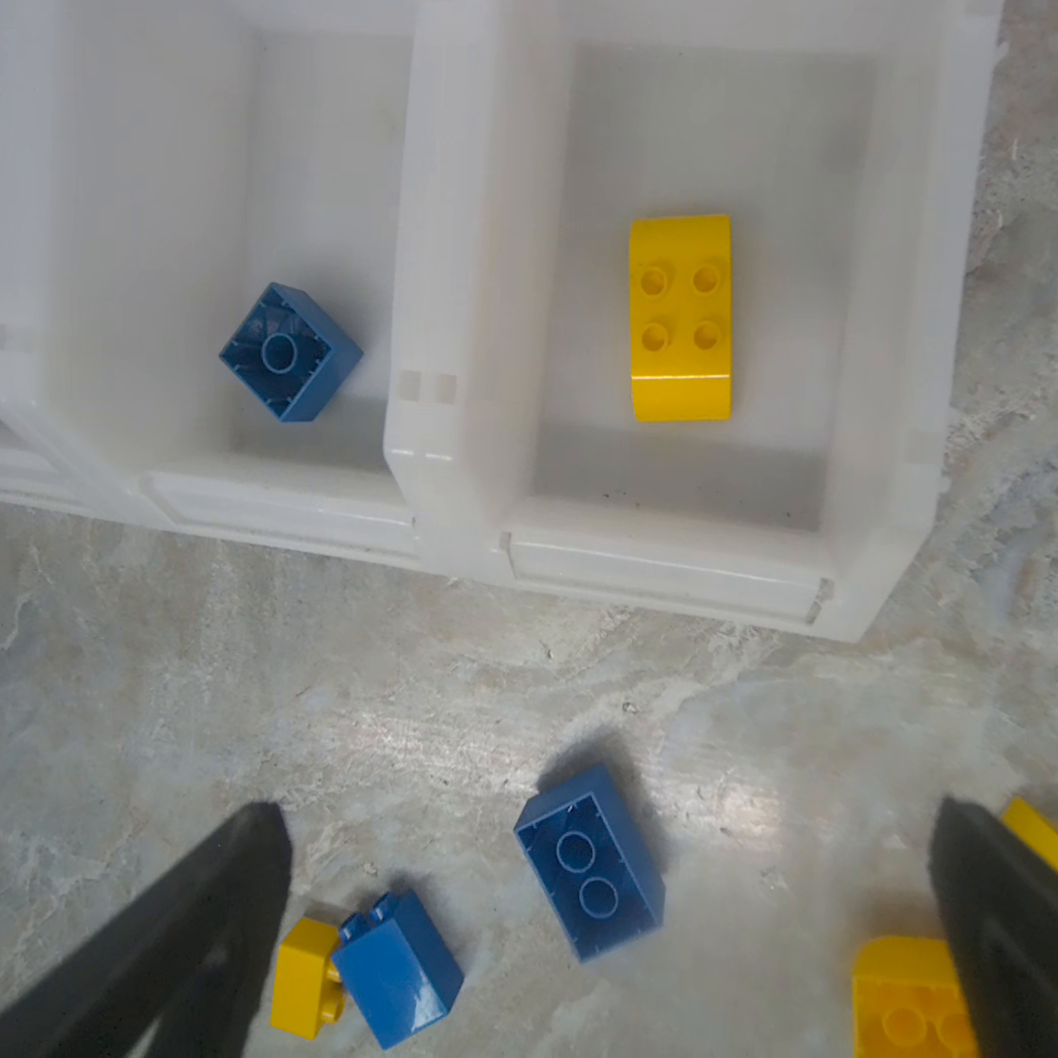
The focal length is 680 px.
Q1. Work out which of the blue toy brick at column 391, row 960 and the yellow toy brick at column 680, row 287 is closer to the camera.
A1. The yellow toy brick.

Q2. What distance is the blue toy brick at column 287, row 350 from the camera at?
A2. About 23.6 cm.

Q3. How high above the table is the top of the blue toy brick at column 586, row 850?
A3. About 2.4 cm.

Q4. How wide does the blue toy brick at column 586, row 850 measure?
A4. About 3.6 cm.

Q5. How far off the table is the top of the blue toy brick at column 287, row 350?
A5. About 2.7 cm.

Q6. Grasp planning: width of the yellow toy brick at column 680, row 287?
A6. About 3.1 cm.

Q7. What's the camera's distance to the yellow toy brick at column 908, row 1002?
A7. About 21.2 cm.

